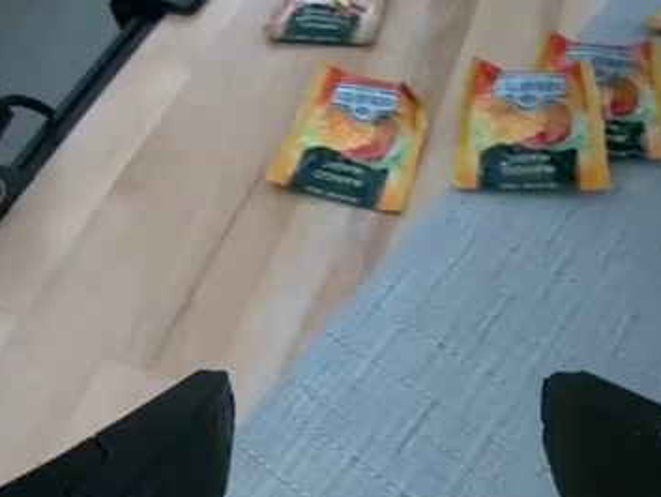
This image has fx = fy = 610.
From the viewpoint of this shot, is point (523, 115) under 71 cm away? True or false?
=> true
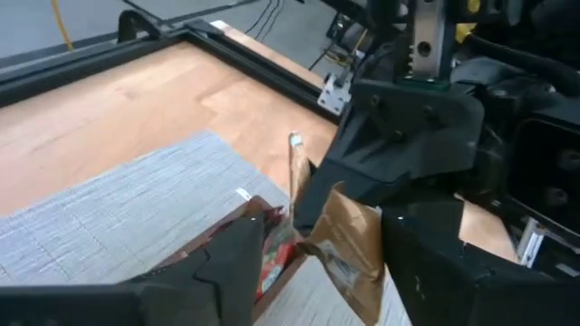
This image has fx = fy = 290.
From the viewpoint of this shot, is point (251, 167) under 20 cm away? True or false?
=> false
